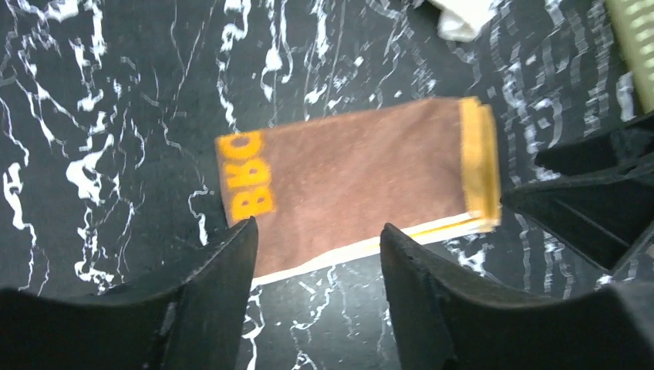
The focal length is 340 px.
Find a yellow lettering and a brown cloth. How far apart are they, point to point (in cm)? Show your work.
Yellow lettering: pixel (253, 203), depth ≈ 27.8 cm
Brown cloth: pixel (330, 176), depth ≈ 29.6 cm
Offset across the image ≈ 6.9 cm
Depth offset = 29.6 − 27.8 = 1.8 cm
Total distance = √(offset across the image² + depth offset²) = √(6.9² + 1.8²) = 7.1 cm
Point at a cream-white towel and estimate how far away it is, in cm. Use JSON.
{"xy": [466, 21], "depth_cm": 30.4}
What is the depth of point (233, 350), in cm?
11.4
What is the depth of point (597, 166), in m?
0.266
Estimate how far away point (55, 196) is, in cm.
26.9
